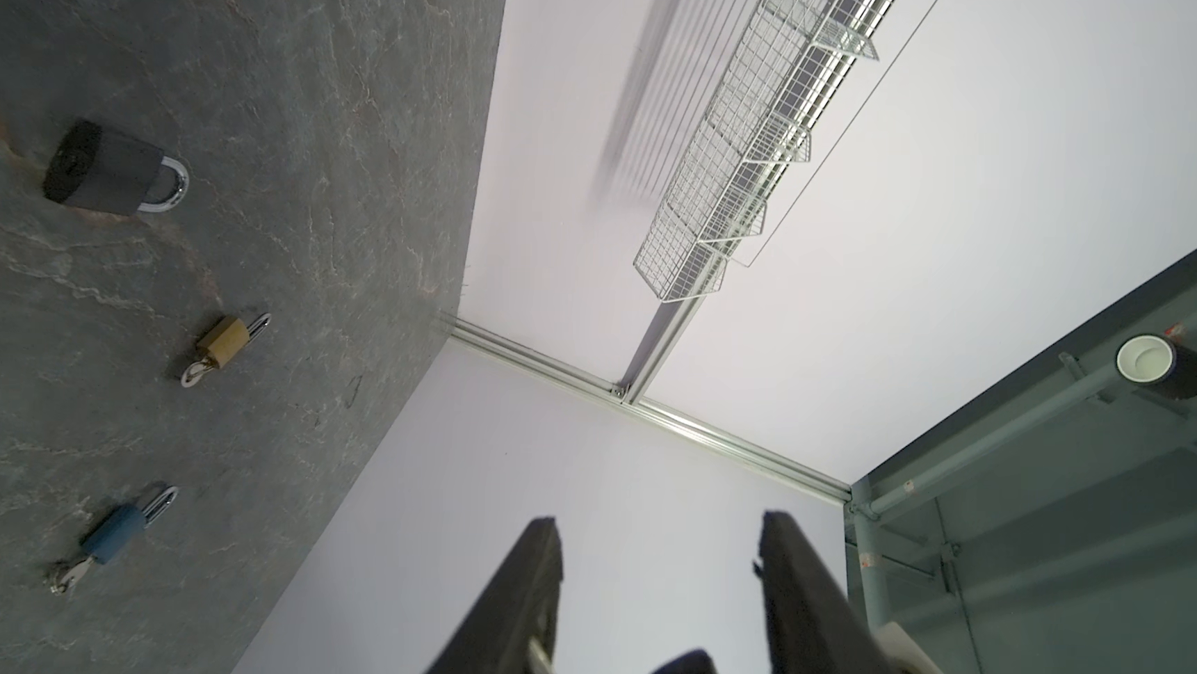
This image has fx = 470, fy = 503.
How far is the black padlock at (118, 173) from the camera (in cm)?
19.0
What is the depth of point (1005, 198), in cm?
60.5
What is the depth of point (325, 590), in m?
0.648
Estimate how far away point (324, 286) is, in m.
0.406
